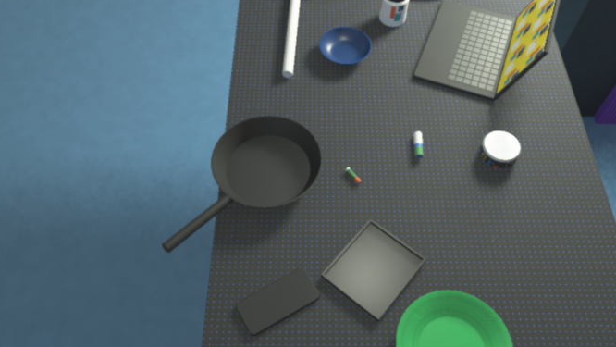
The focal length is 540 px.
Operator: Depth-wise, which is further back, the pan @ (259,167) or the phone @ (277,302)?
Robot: The pan
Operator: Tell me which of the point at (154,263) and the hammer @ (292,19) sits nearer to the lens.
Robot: The hammer @ (292,19)
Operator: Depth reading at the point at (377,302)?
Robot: About 1.03m
